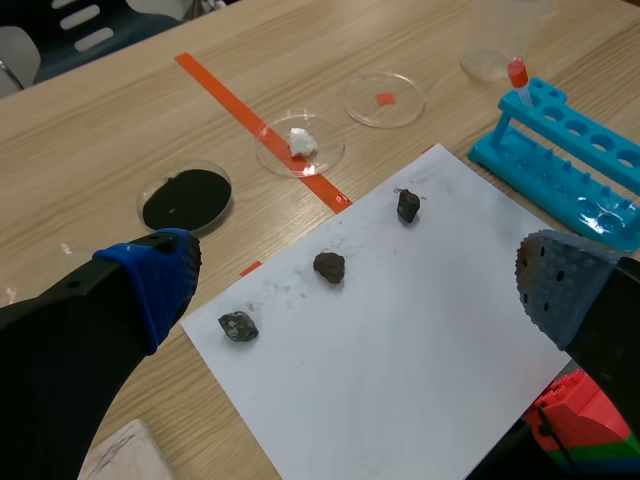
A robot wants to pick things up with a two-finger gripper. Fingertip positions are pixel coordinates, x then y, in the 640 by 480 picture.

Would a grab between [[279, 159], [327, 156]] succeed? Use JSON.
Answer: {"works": false, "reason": "slips"}

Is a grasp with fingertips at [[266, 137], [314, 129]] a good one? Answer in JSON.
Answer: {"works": false, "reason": "slips"}

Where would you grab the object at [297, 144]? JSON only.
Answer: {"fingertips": [[279, 147], [326, 143]]}

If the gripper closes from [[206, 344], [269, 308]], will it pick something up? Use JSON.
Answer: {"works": true}

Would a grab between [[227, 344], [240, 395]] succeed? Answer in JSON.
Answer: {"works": false, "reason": "finger_hits_object"}

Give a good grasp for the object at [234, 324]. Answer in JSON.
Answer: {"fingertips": [[234, 308], [248, 354]]}

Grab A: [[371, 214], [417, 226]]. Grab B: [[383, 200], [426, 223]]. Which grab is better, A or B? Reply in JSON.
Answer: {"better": "B", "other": "slips"}

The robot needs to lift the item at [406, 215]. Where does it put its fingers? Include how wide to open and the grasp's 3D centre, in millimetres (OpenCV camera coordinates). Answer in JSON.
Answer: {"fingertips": [[384, 206], [429, 216]], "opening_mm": 41, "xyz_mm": [74, -32, 352]}

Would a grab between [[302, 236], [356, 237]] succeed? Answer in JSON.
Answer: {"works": false, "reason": "misses"}

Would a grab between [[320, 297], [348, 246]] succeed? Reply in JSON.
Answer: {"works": true}

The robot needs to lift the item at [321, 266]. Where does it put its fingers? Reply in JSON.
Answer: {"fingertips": [[301, 270], [357, 270]]}

